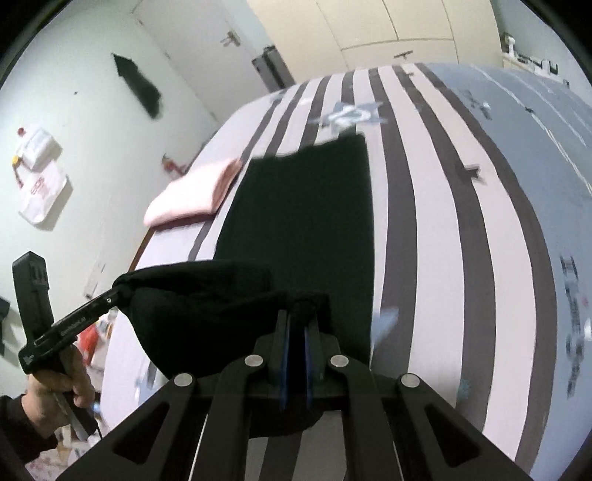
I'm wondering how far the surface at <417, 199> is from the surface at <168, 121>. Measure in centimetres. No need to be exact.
236 centimetres
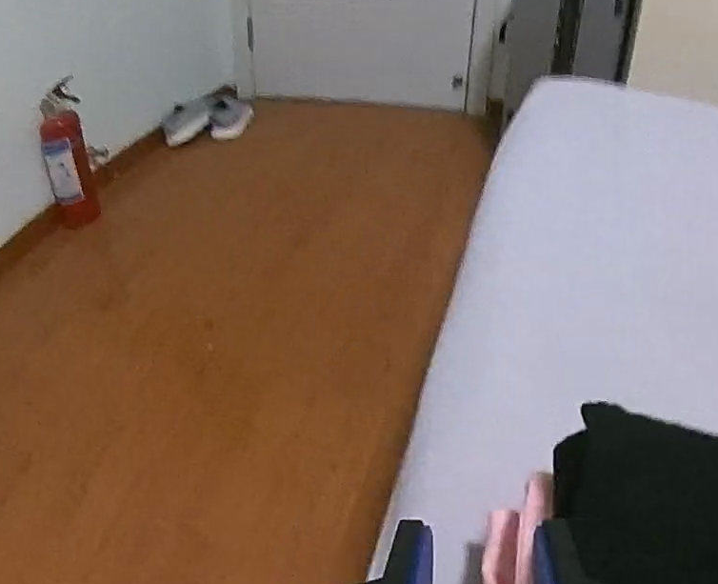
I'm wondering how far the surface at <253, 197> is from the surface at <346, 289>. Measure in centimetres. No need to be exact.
47 centimetres
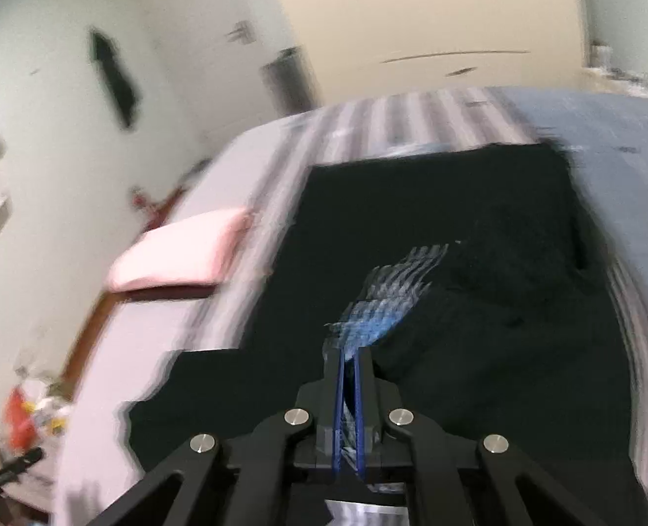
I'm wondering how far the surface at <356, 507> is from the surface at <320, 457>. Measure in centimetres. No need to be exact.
20 centimetres
